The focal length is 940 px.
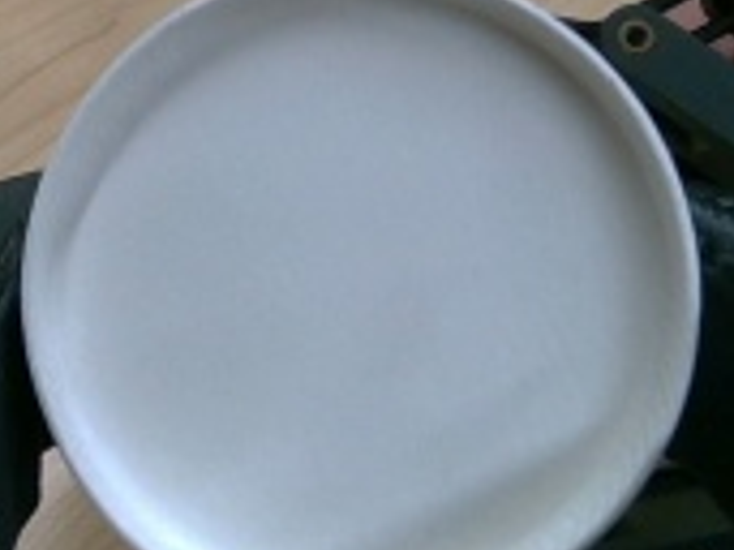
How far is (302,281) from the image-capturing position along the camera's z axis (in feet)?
0.283

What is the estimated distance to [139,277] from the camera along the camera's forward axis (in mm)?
86

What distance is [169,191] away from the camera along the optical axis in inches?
3.42

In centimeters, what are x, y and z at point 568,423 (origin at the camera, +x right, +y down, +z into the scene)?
(1.7, 1.3, 8.6)

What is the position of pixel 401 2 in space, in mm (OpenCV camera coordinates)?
(3, -26, 90)

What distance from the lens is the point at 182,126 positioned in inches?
3.46

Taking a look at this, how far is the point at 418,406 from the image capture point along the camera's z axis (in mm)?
86

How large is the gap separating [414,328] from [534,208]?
0.016 meters

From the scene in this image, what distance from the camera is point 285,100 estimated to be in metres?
0.089

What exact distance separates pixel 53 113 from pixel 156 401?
0.187 metres

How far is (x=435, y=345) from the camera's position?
86 mm

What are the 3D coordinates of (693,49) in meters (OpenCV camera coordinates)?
(0.044, -0.031, 0.133)

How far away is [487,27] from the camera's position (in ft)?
0.298

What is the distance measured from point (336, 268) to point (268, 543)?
0.025 m

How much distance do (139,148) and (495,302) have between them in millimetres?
36

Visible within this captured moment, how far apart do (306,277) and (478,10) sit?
0.100 feet

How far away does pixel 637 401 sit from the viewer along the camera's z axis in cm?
8.6

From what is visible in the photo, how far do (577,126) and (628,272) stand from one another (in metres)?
0.014
